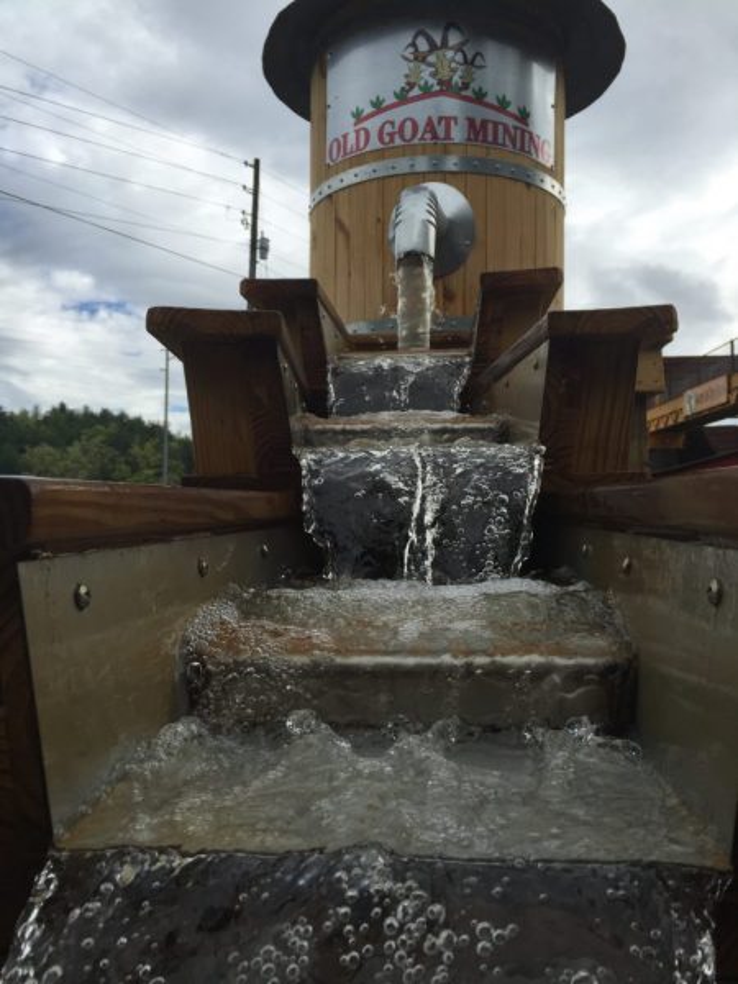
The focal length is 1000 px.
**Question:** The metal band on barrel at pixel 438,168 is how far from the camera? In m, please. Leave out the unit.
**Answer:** 3.01

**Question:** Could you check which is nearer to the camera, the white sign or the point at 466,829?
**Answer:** point at 466,829

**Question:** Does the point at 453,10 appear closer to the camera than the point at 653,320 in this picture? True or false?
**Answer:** False

